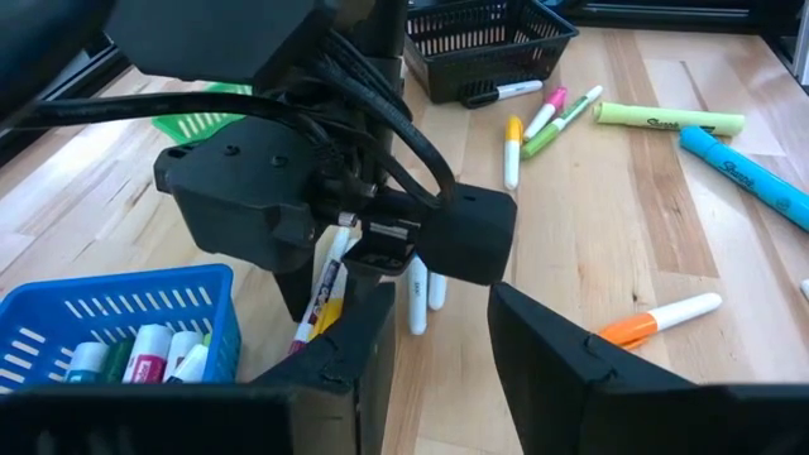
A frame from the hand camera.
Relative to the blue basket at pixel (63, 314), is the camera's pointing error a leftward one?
no
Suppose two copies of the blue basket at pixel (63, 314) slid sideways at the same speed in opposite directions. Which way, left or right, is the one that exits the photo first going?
left
